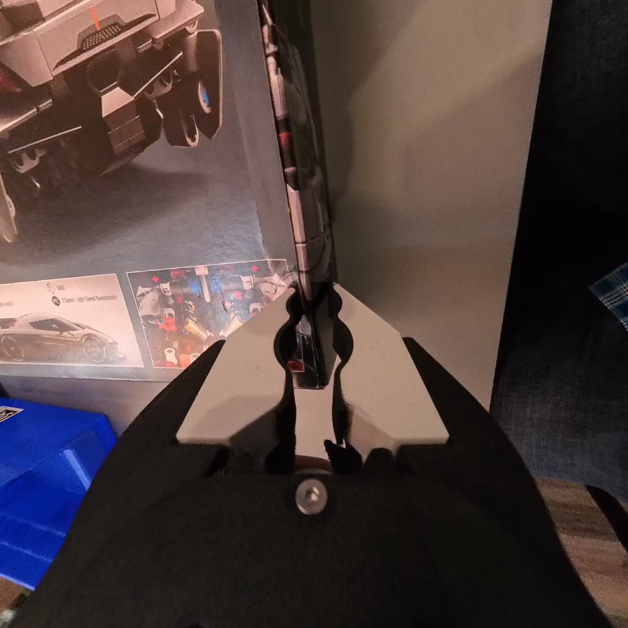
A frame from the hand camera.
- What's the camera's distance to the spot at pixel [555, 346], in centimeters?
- around 21.4 cm
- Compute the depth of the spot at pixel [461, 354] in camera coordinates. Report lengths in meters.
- around 0.185 m
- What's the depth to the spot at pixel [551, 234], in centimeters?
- around 21.8 cm
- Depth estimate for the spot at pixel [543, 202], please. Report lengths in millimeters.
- around 208 mm
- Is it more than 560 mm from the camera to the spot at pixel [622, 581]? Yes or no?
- yes
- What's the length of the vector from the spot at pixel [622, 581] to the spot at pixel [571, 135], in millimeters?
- around 1926 mm
